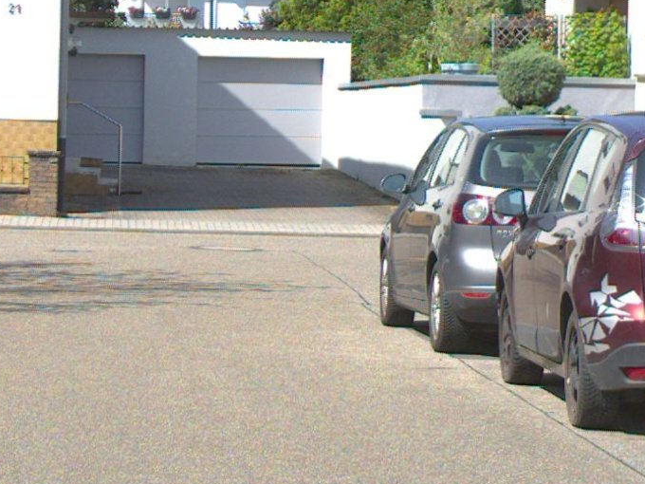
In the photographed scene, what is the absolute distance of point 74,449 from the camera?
14.6m

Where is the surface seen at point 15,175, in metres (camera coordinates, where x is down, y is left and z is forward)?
(-0.90, 4.17, 44.07)

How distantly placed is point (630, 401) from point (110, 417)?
8.49 feet

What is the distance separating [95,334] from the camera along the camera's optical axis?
21703 millimetres

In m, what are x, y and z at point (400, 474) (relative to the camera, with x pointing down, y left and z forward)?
(0.98, -0.33, 13.92)

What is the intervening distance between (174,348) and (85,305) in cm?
468

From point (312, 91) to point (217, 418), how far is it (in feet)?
157

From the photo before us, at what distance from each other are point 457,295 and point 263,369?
313cm

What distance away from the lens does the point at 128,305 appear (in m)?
25.0

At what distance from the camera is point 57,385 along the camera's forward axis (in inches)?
703

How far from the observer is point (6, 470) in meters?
13.9

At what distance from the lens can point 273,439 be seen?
49.7 feet

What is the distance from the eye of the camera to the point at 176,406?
16681mm

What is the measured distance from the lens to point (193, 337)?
21.3 meters

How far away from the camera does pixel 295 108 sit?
63662 mm

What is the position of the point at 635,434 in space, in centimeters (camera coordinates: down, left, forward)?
(95, -155, 1620)
